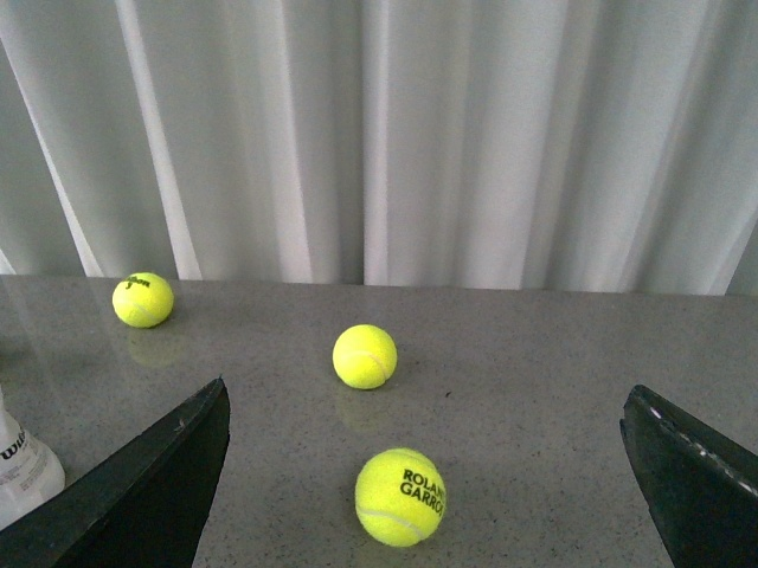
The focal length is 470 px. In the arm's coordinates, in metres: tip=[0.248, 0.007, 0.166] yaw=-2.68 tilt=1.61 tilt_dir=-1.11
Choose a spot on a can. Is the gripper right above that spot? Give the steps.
Can: pixel (21, 468)
Spot straight below the gripper: below the image
Error right in the image ≈ -0.287 m
Error up in the image ≈ 0.172 m
Image right, in the arm's axes = (cos(yaw), sin(yaw)) = (cos(-2.68), sin(-2.68)) = (-0.895, -0.445)
Image up, in the arm's axes = (-sin(yaw), cos(yaw)) = (0.445, -0.895)
Move = error right * image right + error up * image up = -0.287 * (-0.895, -0.445) + 0.172 * (0.445, -0.895) = (0.333, -0.026) m
Target = tip + move = (0.248, 0.007) + (0.333, -0.026) = (0.581, -0.019) m
Length of the move = sqrt(0.333^2 + (-0.026)^2) = 0.334 m
Lined up (within 0.02 m)? 0.334 >= 0.02, so no
